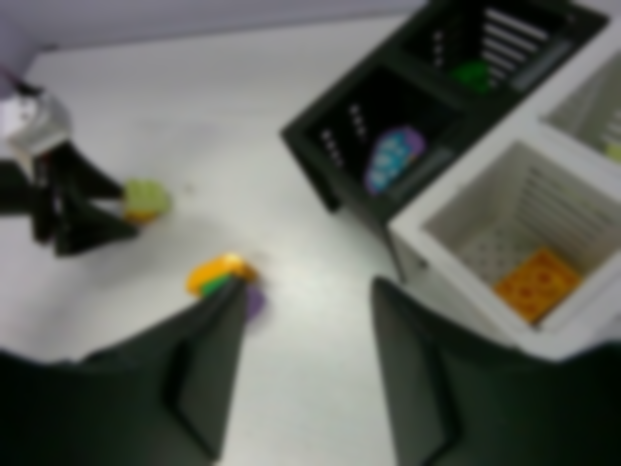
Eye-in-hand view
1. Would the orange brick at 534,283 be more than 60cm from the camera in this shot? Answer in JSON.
{"answer": false}
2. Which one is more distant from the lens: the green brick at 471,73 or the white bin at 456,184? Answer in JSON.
{"answer": "green brick"}
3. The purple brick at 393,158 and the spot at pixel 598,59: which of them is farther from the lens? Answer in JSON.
{"answer": "purple brick at 393,158"}
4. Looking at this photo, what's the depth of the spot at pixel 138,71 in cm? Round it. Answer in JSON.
{"answer_cm": 60}
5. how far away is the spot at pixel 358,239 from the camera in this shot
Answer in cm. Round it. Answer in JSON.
{"answer_cm": 36}
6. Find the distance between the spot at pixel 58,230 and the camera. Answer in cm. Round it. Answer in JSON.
{"answer_cm": 38}
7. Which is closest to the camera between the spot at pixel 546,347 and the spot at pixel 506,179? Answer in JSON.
{"answer": "spot at pixel 546,347"}
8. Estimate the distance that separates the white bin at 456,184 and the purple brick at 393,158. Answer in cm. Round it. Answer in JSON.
{"answer_cm": 8}
